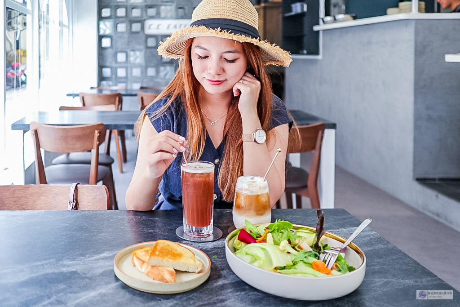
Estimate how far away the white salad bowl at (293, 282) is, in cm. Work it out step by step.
Opposite edges: (227, 261), (365, 268)
Real size ≈ 23.4 cm
Size in pixels = sqrt((365 - 227)^2 + (268 - 261)^2) = 138 px
Focal length ≈ 460 px
Distance = focal length * real size / size in pixels = 460 * 23.4 / 138 = 78.0 cm
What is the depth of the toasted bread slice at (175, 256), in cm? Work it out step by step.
Opposite edges: (149, 255), (203, 264)
Real size ≈ 10.1 cm
Size in pixels = sqrt((203 - 149)^2 + (264 - 255)^2) = 55 px
Distance = focal length * real size / size in pixels = 460 * 10.1 / 55 = 84.5 cm
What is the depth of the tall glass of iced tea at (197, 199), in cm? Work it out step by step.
Opposite edges: (197, 160), (197, 237)
Real size ≈ 18.3 cm
Size in pixels = 237 - 160 = 77 px
Distance = focal length * real size / size in pixels = 460 * 18.3 / 77 = 109.3 cm
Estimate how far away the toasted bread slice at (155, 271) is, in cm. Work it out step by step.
Opposite edges: (139, 247), (172, 282)
Real size ≈ 8.7 cm
Size in pixels = sqrt((172 - 139)^2 + (282 - 247)^2) = 48 px
Distance = focal length * real size / size in pixels = 460 * 8.7 / 48 = 83.4 cm
